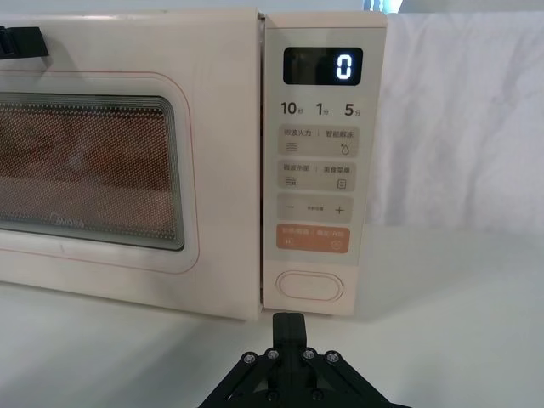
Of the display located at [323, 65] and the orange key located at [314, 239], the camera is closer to the display.
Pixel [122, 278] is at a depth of 320 millimeters.
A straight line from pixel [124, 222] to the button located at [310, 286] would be 177 millimeters long.
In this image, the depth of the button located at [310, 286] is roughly 292 millimeters.
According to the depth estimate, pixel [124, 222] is 302 millimeters from the camera.
